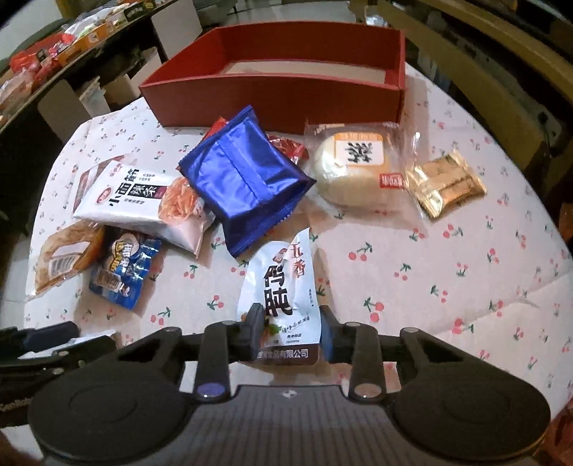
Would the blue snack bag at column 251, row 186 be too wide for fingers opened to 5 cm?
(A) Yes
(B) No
(A)

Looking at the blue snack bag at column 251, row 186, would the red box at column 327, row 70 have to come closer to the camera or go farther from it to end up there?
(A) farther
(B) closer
(B)

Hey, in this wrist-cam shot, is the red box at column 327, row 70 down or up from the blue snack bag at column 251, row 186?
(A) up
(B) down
(A)

